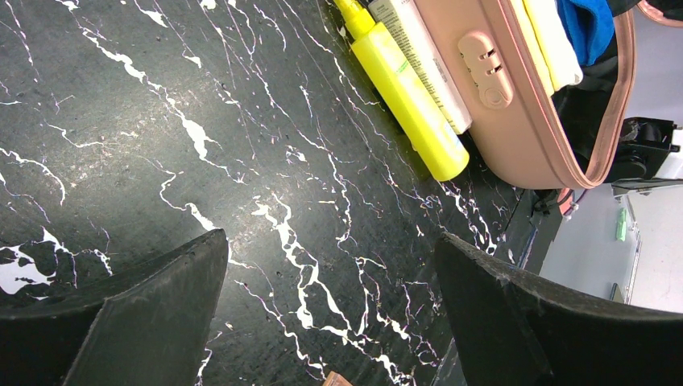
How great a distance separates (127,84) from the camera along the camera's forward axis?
8.41 inches

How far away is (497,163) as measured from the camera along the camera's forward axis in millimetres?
412

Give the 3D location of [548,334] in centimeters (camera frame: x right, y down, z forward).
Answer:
(4.3, 2.8, 7.0)

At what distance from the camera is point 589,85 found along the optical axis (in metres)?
0.540

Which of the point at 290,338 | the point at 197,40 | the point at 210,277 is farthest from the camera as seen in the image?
the point at 290,338

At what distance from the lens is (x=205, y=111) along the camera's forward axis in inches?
9.53

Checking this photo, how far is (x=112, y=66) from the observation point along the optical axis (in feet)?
0.686

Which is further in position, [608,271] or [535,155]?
[608,271]

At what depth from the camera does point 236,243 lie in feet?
0.823

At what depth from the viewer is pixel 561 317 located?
0.066 meters

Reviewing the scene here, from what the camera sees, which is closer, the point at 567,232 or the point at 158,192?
the point at 158,192

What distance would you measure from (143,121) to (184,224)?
71 millimetres

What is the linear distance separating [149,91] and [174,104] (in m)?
0.016

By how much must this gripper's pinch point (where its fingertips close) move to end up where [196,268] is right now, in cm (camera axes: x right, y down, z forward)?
(-4.4, 0.6, -3.4)

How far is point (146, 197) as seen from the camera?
21.7 cm

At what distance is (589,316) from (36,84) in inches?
10.09

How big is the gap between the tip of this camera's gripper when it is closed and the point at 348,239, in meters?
0.167

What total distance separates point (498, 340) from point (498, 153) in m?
0.352

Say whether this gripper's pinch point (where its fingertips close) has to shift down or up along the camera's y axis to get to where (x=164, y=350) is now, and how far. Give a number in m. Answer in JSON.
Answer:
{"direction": "down", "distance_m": 0.025}

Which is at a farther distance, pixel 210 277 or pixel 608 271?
pixel 608 271

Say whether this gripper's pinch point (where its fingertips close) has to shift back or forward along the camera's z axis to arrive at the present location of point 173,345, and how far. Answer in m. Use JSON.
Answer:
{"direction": "back", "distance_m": 0.049}

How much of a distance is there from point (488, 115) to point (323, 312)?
26.2cm

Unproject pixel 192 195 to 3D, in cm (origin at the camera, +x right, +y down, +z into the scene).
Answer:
(-9.6, 0.0, 23.3)

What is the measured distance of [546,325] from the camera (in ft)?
0.232

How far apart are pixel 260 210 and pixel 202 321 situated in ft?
0.478

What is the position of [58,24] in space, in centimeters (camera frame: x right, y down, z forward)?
(-15.6, -9.7, 19.4)

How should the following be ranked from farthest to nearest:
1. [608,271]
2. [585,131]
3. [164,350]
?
[608,271] → [585,131] → [164,350]
